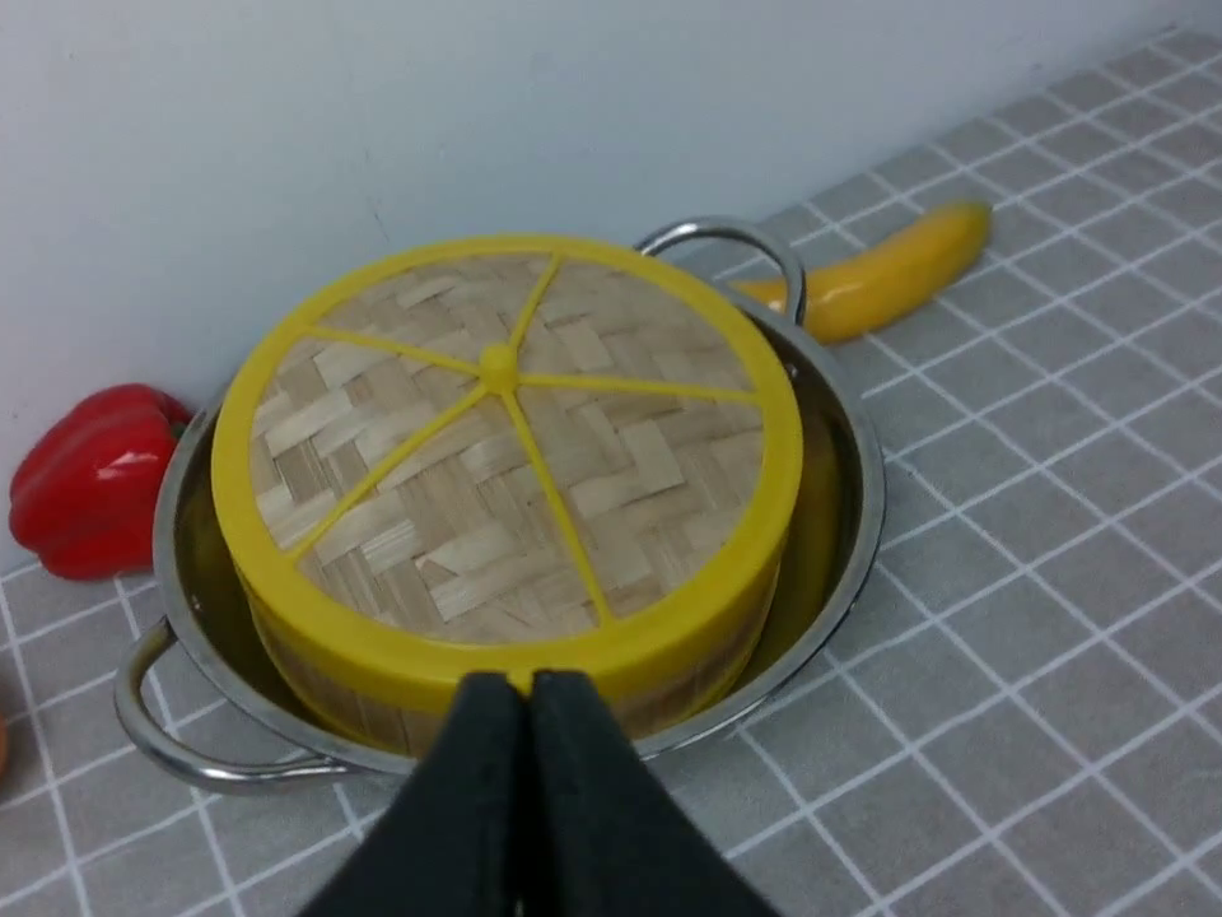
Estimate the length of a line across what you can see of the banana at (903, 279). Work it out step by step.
Physical span ≈ 3.8 cm
Edges: (884, 240), (917, 306)
Span in the image = √((917 - 884)² + (306 - 240)²) = 74 px
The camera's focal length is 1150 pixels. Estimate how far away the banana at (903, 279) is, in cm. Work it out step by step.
Depth = focal length · physical span / span in the image = 1150 · 3.8 / 74 = 59.1 cm
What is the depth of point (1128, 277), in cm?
62.3
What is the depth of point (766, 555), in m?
0.387
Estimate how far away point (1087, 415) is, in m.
0.549
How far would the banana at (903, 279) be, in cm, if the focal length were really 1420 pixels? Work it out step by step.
Depth = focal length · physical span / span in the image = 1420 · 3.8 / 74 = 72.9 cm
